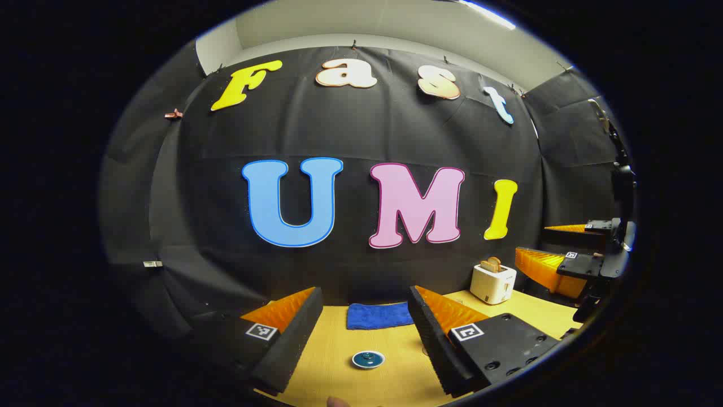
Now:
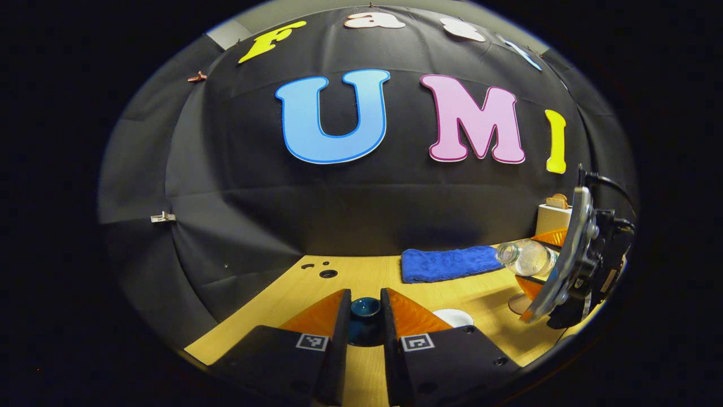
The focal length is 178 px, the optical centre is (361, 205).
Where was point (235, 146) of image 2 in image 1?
[208, 212]
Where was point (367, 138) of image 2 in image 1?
[318, 231]
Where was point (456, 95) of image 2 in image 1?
[401, 186]
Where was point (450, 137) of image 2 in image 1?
[388, 228]
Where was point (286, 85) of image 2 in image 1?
[251, 163]
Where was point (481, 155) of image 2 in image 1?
[415, 240]
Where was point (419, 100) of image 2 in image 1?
[366, 191]
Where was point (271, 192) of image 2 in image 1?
[242, 257]
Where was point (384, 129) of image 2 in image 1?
[332, 224]
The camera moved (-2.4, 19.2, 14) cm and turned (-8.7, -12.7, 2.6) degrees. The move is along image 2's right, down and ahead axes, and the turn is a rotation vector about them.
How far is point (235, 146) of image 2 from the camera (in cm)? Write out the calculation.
In image 1: (208, 212)
Lens distortion: too large to triangulate
Depth ≈ 45.5 cm
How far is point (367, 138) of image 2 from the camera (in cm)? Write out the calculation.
In image 1: (318, 231)
Lens distortion: too large to triangulate
Depth ≈ 42.7 cm
